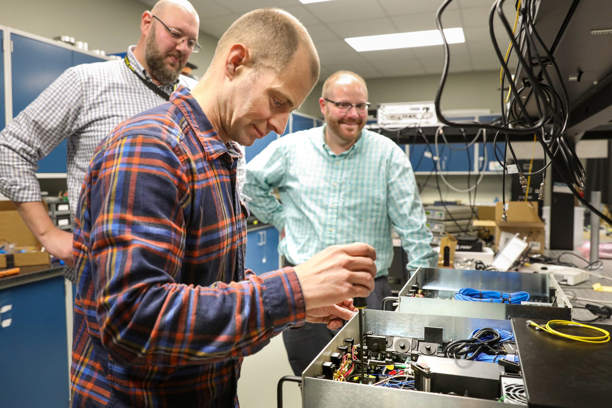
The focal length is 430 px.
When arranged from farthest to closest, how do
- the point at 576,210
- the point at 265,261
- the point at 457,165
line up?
the point at 457,165 → the point at 265,261 → the point at 576,210

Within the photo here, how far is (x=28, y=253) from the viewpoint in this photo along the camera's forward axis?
2281 millimetres

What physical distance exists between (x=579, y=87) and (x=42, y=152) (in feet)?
6.02

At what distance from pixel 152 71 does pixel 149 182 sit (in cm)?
123

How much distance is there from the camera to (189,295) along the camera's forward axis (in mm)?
571

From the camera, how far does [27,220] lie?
156cm

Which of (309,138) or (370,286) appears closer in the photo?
(370,286)

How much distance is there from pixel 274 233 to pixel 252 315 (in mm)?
4150

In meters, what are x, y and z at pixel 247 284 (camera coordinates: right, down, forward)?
(-0.08, 0.11, 0.62)

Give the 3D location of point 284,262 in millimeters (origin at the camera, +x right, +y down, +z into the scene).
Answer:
(-109, 292, 2168)

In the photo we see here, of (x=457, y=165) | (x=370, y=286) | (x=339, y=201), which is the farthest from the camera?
(x=457, y=165)

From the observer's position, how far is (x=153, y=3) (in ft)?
13.3

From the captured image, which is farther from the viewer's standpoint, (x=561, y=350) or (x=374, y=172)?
(x=374, y=172)

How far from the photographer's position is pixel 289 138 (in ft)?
6.93

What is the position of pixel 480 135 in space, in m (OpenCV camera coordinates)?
(1.24, -0.48, 3.09)

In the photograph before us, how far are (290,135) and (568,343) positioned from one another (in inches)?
62.9

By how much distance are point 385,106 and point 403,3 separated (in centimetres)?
139

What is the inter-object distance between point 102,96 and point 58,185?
76.3 inches

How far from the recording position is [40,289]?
2.26 m

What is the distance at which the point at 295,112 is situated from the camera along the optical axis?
532 cm

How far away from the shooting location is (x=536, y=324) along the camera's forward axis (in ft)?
2.82

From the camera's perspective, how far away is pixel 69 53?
8.82 ft

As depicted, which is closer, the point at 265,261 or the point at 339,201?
the point at 339,201
